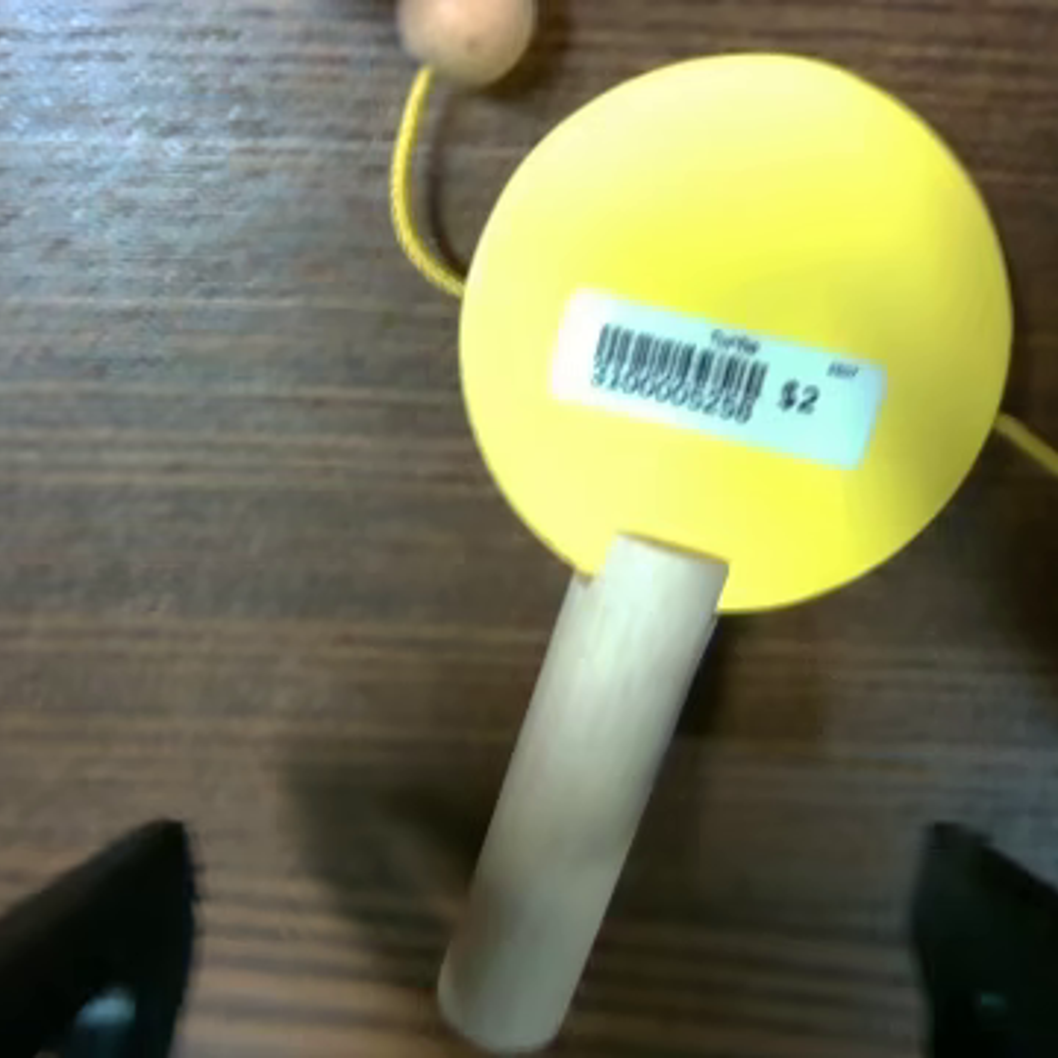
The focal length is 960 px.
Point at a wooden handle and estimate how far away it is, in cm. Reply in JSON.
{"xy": [574, 794], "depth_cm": 9.7}
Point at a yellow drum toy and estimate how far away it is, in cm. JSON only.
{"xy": [736, 295], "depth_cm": 8.6}
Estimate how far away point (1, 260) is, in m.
0.097
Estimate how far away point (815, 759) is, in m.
0.111
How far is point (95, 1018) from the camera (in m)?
0.079
